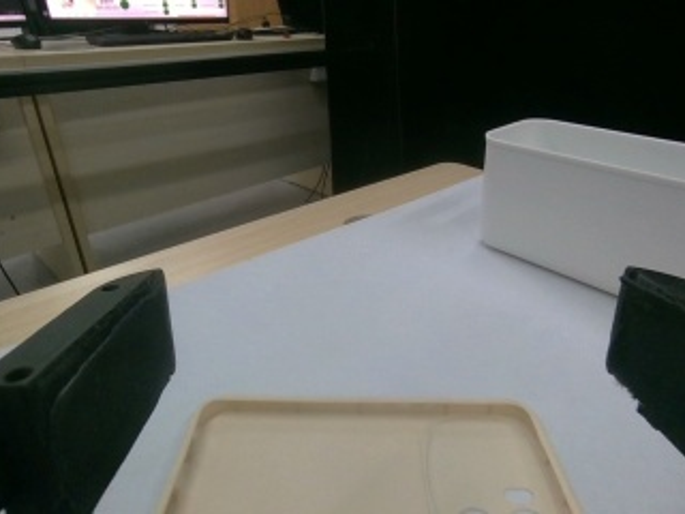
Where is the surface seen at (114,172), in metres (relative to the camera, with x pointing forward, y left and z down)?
(1.344, 0.662, -0.245)

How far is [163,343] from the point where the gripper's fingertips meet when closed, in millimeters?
51

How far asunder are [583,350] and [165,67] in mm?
974

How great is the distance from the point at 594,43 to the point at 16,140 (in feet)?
4.403

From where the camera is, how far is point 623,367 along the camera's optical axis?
8.5cm

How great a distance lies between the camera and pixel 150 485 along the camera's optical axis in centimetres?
20.4

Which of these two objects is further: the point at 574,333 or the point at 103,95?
the point at 103,95

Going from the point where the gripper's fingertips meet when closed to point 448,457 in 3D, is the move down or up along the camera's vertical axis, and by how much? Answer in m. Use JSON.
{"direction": "down", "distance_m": 0.087}

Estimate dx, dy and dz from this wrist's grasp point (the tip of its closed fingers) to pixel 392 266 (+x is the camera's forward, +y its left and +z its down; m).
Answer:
(0.258, -0.030, 0.000)

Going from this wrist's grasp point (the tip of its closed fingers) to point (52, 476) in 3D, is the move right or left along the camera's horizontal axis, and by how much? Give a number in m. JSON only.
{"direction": "left", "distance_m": 0.045}

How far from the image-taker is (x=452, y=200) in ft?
1.622

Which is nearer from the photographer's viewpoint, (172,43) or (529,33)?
(529,33)

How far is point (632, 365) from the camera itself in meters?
0.083

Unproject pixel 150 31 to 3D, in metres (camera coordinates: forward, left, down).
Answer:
(1.521, 0.631, -0.744)

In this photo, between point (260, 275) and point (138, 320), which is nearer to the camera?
point (138, 320)

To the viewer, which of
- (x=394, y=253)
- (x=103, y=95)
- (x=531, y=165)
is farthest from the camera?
(x=103, y=95)

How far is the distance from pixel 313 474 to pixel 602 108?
1.022 metres

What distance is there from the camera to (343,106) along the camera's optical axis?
1344mm

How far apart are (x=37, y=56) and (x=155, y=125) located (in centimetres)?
36.0

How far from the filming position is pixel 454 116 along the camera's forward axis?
1.283m

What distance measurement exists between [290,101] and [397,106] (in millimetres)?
437

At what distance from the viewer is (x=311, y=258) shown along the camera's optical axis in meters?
0.381

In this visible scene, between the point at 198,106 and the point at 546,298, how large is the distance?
4.429ft

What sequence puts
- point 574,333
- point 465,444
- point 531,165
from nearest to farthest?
point 465,444 → point 574,333 → point 531,165

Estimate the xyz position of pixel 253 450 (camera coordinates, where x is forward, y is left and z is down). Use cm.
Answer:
(22.0, 4.2, 9.2)

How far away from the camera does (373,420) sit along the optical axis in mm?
237

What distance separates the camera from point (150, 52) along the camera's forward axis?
0.958 m
